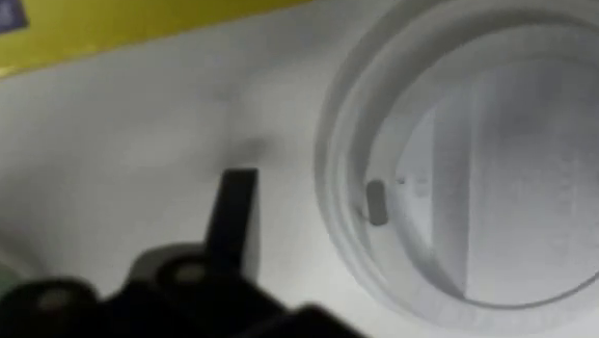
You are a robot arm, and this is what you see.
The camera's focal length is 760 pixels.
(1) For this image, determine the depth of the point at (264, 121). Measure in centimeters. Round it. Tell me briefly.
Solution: The point at (264, 121) has a depth from the camera of 18 cm.
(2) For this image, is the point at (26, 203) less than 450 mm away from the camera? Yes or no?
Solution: yes
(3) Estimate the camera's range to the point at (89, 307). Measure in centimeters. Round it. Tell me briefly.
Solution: The range from the camera to the point at (89, 307) is 11 cm.
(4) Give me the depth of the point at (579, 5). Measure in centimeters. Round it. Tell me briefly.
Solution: The point at (579, 5) has a depth from the camera of 17 cm.
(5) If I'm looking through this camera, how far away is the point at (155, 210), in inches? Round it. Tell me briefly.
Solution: The camera is separated from the point at (155, 210) by 7 in.
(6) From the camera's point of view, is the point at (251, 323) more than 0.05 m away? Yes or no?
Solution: yes
